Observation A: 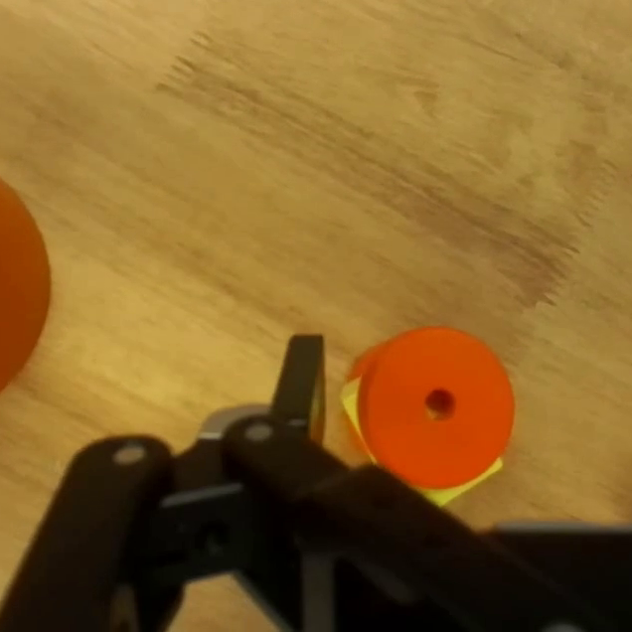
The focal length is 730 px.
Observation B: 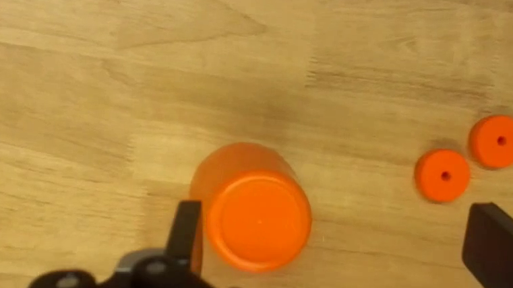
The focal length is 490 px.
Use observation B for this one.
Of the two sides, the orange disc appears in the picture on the right.
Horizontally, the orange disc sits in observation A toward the right.
